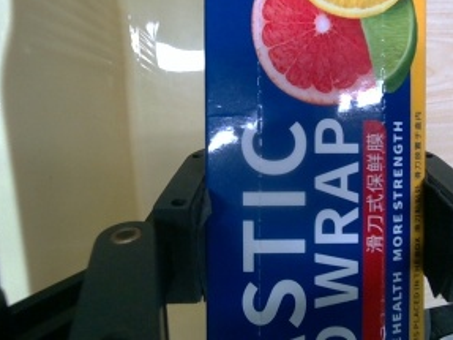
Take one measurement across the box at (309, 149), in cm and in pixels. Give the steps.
Physical span ≈ 5.4 cm
Edges: (207, 149), (423, 149)
Apparent span = 423 - 207 = 216 px
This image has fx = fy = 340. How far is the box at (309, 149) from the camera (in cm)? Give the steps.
Distance = focal length × physical span / apparent span = 340 × 5.4 / 216 = 8.5 cm
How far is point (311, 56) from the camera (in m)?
0.085
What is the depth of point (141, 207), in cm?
27.9
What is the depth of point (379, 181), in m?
0.085
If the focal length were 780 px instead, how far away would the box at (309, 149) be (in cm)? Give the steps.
Distance = focal length × physical span / apparent span = 780 × 5.4 / 216 = 19.5 cm
